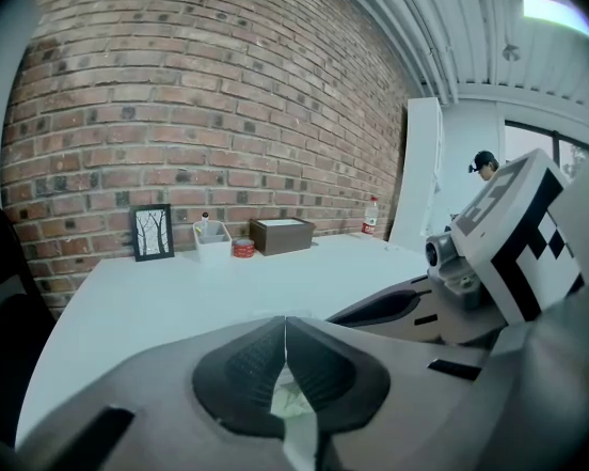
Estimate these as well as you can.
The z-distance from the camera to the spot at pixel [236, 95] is 15.3 inches.
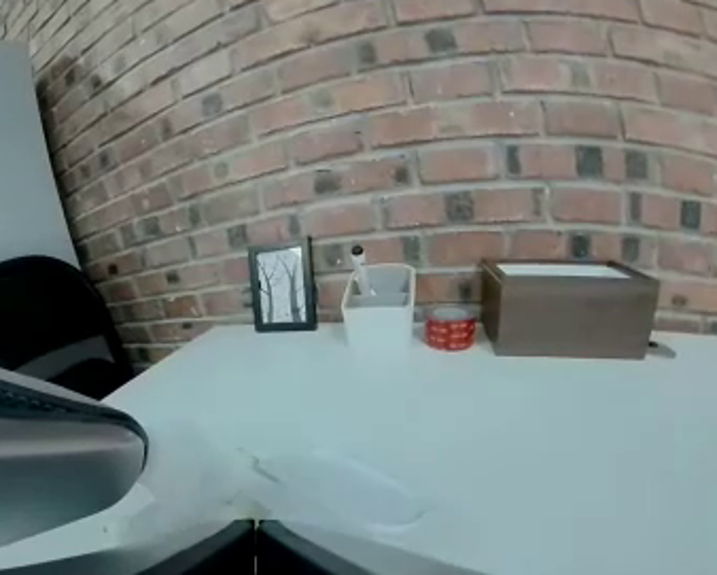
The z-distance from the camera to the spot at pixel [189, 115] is 19.8 inches.
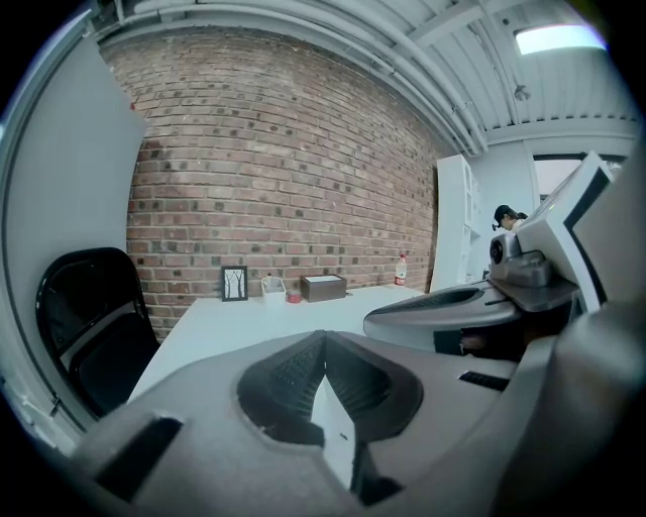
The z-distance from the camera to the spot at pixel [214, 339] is 13.1 inches.
